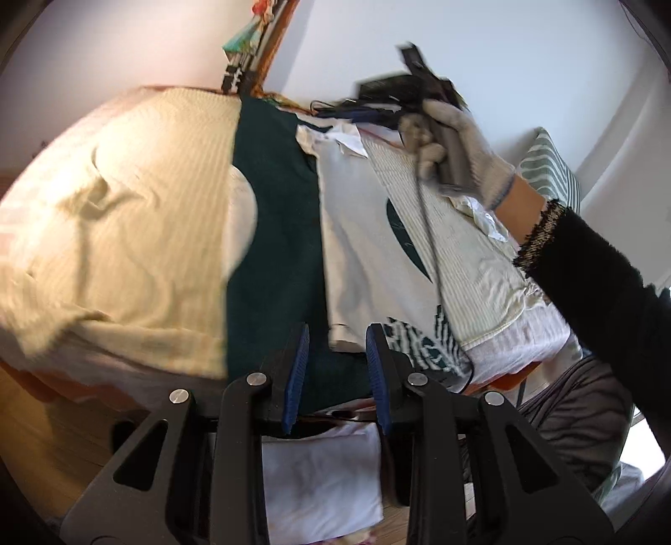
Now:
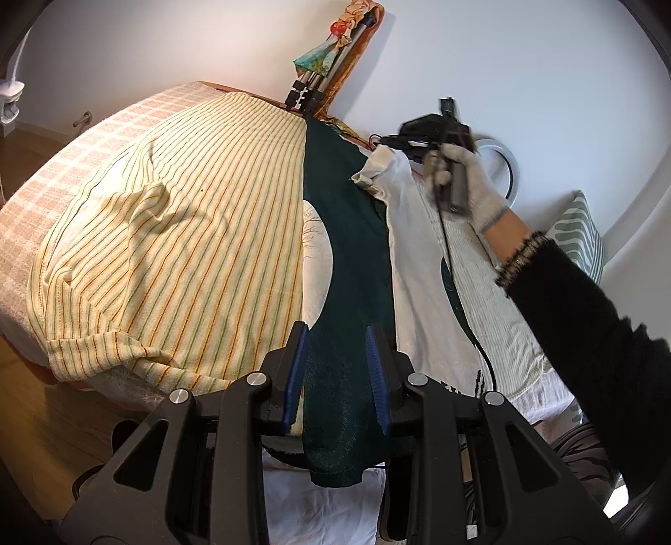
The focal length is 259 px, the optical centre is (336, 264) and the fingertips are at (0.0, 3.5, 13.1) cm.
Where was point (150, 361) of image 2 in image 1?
[88, 320]
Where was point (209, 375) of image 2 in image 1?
[140, 326]
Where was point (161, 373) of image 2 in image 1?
[96, 328]
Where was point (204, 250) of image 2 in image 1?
[138, 224]
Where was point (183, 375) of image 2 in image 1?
[116, 328]
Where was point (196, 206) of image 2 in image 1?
[132, 190]
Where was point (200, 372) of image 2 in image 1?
[131, 324]
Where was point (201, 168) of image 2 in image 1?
[137, 158]
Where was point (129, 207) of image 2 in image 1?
[75, 204]
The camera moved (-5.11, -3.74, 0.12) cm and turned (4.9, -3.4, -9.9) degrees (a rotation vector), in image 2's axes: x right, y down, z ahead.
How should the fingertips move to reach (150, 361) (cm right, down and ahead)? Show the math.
In image 1: (88, 320)
Lens distortion: too large to triangulate
Depth ≈ 11.2 cm
Right of the camera ≈ -10.6 cm
Down from the camera ≈ 5.6 cm
Offset = (right, down, depth) − fingertips = (-10.6, 5.6, 11.2) − (0.0, 3.5, 13.1) = (-10.6, 2.1, -1.9) cm
Is that point where the fingertips would close? no
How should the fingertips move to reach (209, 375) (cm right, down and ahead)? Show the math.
In image 1: (140, 326)
Lens distortion: too large to triangulate
Depth ≈ 13.6 cm
Right of the camera ≈ -7.8 cm
Down from the camera ≈ 6.9 cm
Offset = (right, down, depth) − fingertips = (-7.8, 6.9, 13.6) − (0.0, 3.5, 13.1) = (-7.8, 3.4, 0.5) cm
Is that point where the fingertips would close? no
